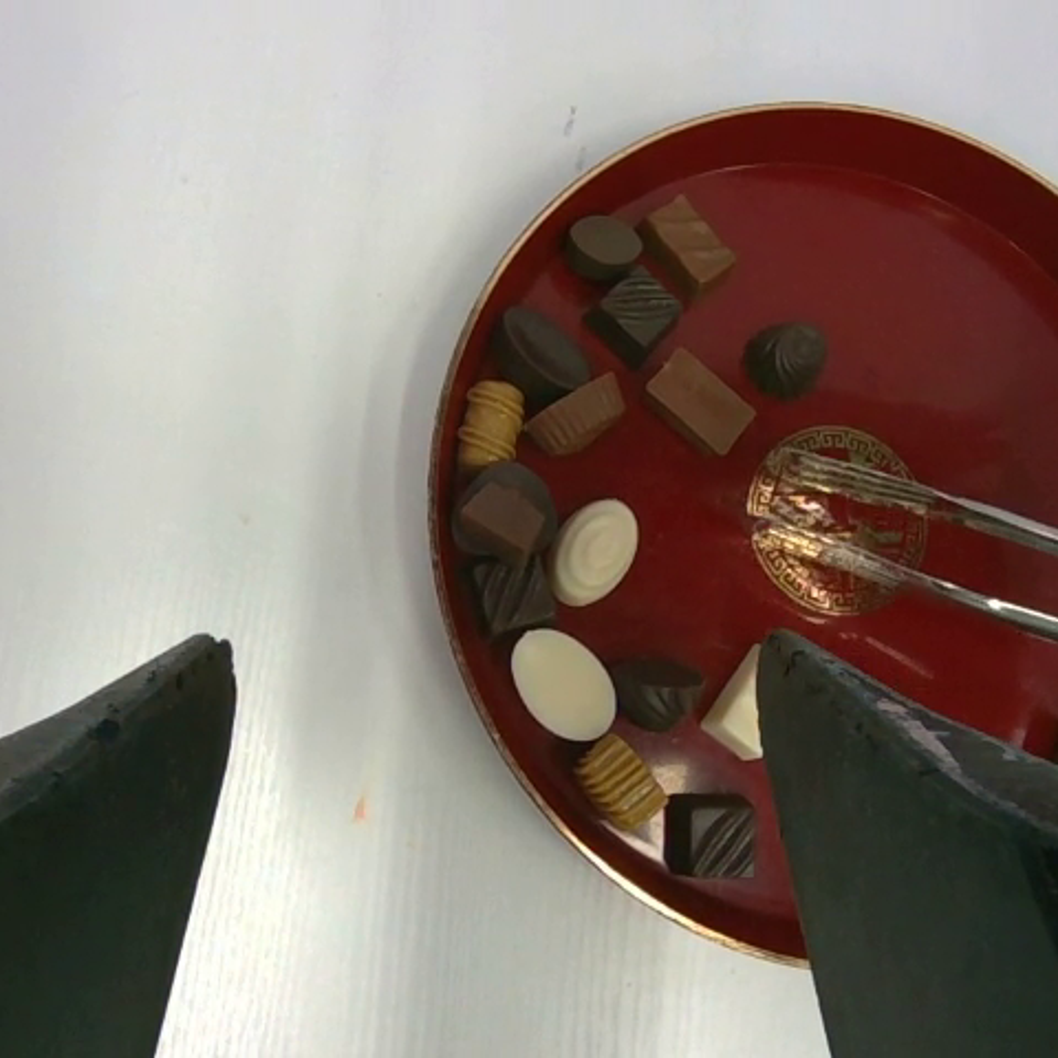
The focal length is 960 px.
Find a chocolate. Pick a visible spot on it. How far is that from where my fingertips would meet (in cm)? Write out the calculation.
Where the fingertips would meet: pixel (491, 651), depth ≈ 14.9 cm
Chocolate: pixel (699, 406), depth ≈ 33.3 cm
Ahead = object depth − fingertip depth = 33.3 − 14.9 = 18.4 cm
Right of the fingertips ≈ 7.0 cm
Down from the fingertips ≈ -6.2 cm
Straight-line distance = √(ahead² + right² + down²) = √(18.4² + 7.0² + (-6.2)²) = 20.6 cm
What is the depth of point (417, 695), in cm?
31.8
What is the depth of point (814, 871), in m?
0.120
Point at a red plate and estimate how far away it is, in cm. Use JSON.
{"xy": [1012, 386], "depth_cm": 36.8}
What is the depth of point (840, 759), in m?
0.111
